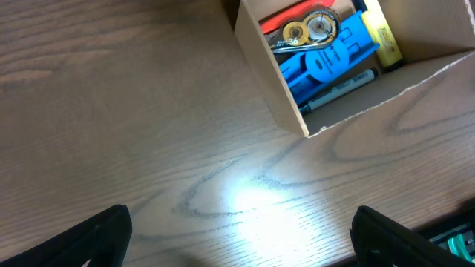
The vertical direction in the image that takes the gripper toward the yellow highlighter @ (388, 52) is up.
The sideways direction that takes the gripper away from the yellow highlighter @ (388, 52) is left.
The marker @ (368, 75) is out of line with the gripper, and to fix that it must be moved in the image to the left.
